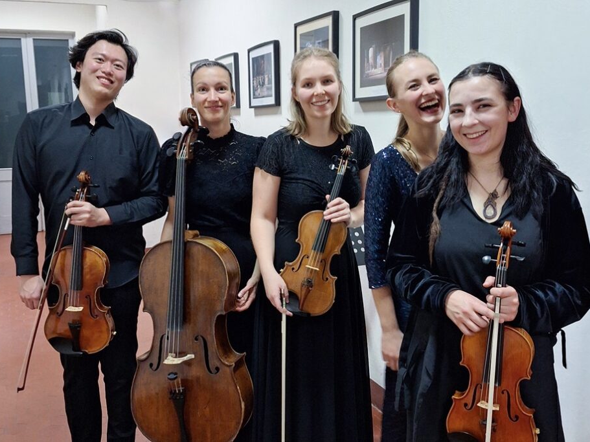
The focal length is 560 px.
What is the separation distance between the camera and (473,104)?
3.88ft

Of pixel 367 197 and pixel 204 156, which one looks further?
pixel 204 156

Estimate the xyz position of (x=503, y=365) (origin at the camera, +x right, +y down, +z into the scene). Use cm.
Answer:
(42, 29, 112)

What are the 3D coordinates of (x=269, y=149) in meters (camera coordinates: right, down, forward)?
(-0.08, -0.23, 1.80)

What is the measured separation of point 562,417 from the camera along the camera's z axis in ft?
6.06

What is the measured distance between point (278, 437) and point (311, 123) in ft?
3.40

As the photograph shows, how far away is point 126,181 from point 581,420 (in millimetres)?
1685

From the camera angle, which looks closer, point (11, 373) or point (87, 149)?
point (87, 149)

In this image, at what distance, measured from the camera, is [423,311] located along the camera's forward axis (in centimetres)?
131

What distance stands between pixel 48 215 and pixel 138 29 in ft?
14.4

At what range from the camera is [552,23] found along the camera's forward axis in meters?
1.72

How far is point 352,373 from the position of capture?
72.5 inches

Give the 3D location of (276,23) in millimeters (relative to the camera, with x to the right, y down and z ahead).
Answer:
(-122, -1287, 3625)

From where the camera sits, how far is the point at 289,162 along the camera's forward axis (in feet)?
5.84

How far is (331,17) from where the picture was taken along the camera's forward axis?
2846mm

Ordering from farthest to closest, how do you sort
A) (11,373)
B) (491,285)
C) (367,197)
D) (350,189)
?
1. (11,373)
2. (350,189)
3. (367,197)
4. (491,285)

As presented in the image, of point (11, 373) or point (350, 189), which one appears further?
point (11, 373)

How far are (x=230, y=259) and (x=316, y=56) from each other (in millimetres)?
691

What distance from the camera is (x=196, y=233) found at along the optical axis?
1822mm

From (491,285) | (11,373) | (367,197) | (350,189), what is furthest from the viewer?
(11,373)

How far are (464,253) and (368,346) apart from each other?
175cm

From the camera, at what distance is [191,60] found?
5603 mm

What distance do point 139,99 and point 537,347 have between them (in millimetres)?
5396
